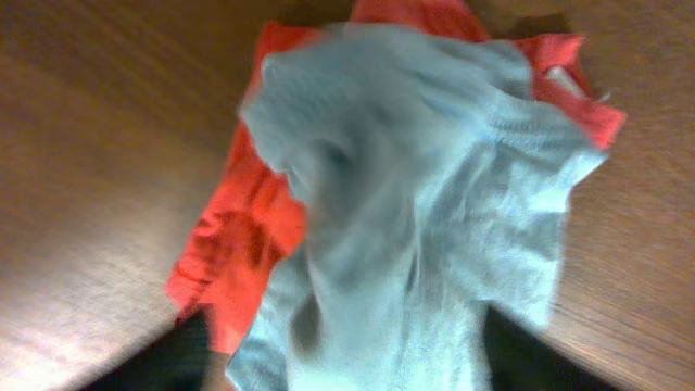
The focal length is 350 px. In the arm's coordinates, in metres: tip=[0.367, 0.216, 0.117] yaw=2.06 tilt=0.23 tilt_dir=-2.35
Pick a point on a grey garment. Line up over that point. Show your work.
Grey garment: at (382, 106)
Where the gripper would land: (362, 203)
Offset right in the picture ≈ 0.009 m
Offset up in the picture ≈ 0.057 m
Picture right, in the arm's axes = (cos(yaw), sin(yaw)) = (cos(2.06), sin(2.06)) = (-0.470, 0.883)
Picture up, in the arm's axes = (-sin(yaw), cos(yaw)) = (-0.883, -0.470)
Move = offset right × picture right + offset up × picture up = 0.009 × (-0.470, 0.883) + 0.057 × (-0.883, -0.470) = (-0.055, -0.019) m
New position = tip + move = (0.367, 0.216) + (-0.055, -0.019) = (0.312, 0.197) m
Length of the move = √((-0.055)² + (-0.019)²) = 0.058 m
Lined up before the move (within 0.02 m)? 0.058 ≥ 0.02, so no
